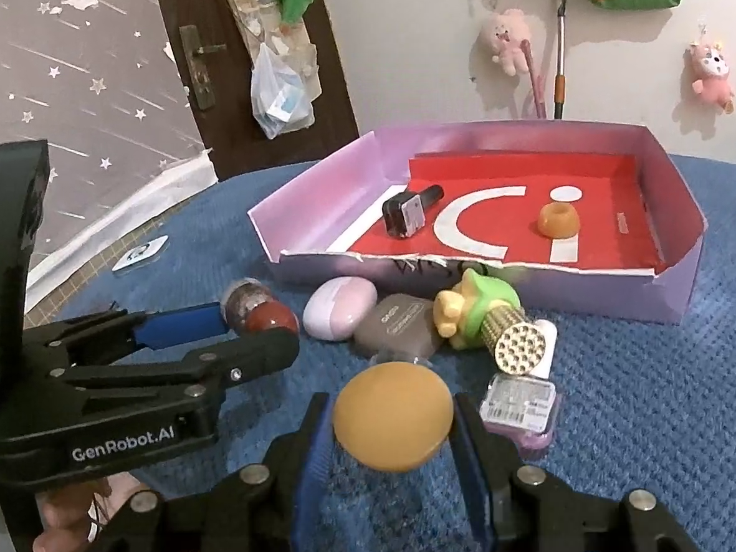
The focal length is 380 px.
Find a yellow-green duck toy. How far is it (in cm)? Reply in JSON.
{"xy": [467, 306], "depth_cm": 19.8}
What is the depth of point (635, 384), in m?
0.167
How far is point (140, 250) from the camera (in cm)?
48.0
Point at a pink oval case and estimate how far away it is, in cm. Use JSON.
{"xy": [337, 306], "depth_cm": 24.2}
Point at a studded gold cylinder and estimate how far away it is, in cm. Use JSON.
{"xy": [517, 346], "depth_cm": 16.9}
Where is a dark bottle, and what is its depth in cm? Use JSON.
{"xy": [411, 210], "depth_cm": 33.0}
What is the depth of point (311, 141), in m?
1.290
